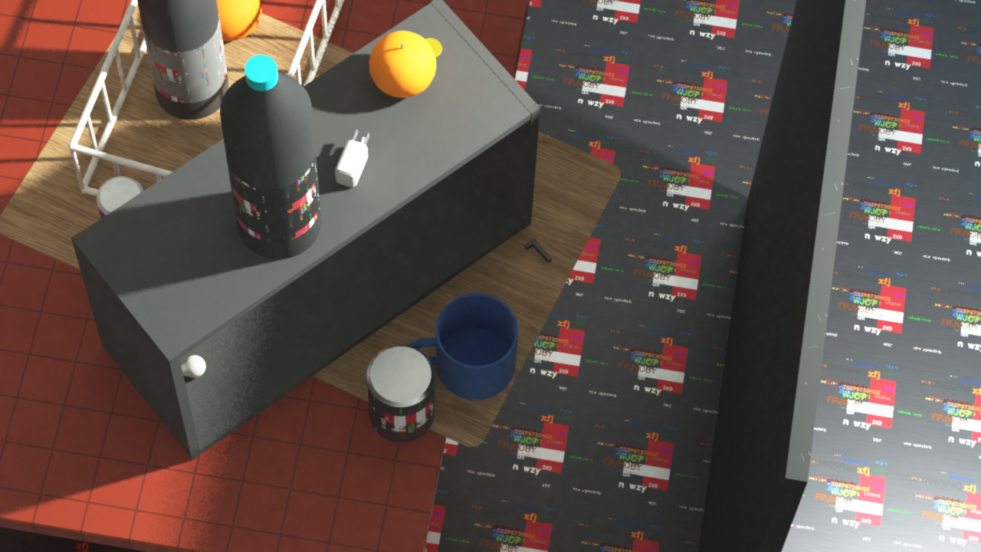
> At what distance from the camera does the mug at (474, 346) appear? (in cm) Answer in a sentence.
The mug at (474, 346) appears at a camera distance of 283 cm.
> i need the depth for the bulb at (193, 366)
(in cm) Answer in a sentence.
From the lens, the bulb at (193, 366) is about 277 cm away.
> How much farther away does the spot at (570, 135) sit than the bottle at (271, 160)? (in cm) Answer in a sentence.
In this image, the spot at (570, 135) is behind the bottle at (271, 160) by roughly 160 cm.
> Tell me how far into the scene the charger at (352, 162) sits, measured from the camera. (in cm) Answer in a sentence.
From the viewpoint of this photo, the charger at (352, 162) is 259 cm away.
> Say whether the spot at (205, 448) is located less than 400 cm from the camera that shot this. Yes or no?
Yes
